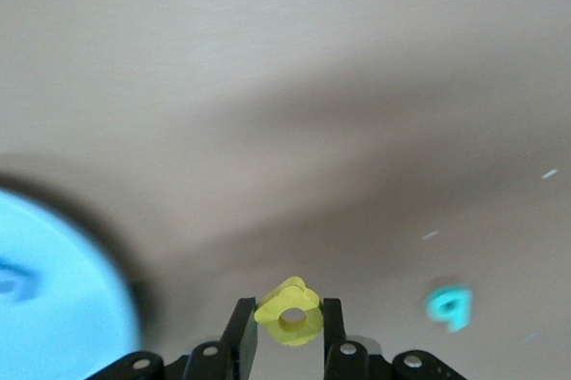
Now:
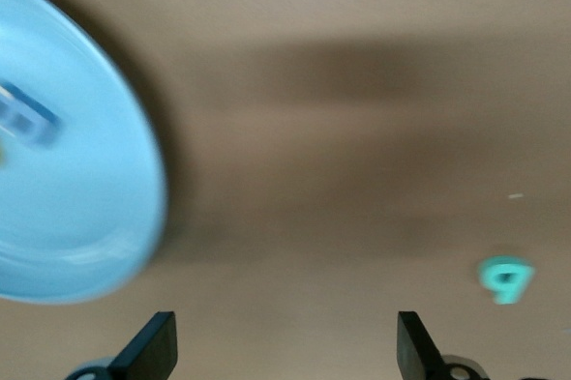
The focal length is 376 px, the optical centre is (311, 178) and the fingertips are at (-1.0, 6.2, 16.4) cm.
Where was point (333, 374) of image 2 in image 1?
out of view
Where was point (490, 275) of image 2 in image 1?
[436, 307]
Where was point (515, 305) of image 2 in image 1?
[467, 327]
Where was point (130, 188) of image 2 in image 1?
[103, 314]
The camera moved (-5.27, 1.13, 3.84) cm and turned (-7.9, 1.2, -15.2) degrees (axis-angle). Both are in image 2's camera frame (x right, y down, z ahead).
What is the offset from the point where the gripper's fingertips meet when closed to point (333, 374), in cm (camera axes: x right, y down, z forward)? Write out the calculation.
Match in image 1: out of view, so can't triangulate
Depth by eye ≈ 28.4 cm
Right of the camera ≈ 1.7 cm
Down from the camera ≈ 15.0 cm
Offset = (right, down, depth) − fingertips = (1.7, 15.0, 28.4) − (-1.0, 6.2, 16.4) = (2.7, 8.8, 12.0) cm
Between the fingers? no
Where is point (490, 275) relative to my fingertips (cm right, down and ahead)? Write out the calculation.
Match in image 1: (436, 307)
Lens distortion: small
Without the rotation = (436, 307) rotated by (7.9, -1.2, 15.2) degrees = (393, 277)
Shift in x = 393 − 490 = -97 px
Pixels from centre = 393 − 311 = 82 px
Depth = (focal length × move right − pixels from centre × move ahead) ÷ shift = (376 × (-5.27) − 82 × 3.84) ÷ (-97) = (-1981.52 − 314.88) ÷ (-97) = -2296.4 ÷ (-97) = 23.7 cm
Right of the camera = (x − centre x) × depth ÷ focal length = (490 − 311) × 23.7 ÷ 376 = 11.3 cm
Down from the camera = (y − centre y) × depth ÷ focal length = (275 − 178) × 23.7 ÷ 376 = 6.1 cm
Offset = (right, down, depth) − fingertips = (11.3, 6.1, 23.7) − (-1.0, 6.2, 16.4) = (12.3, -0.1, 7.3) cm
Between the fingers? no
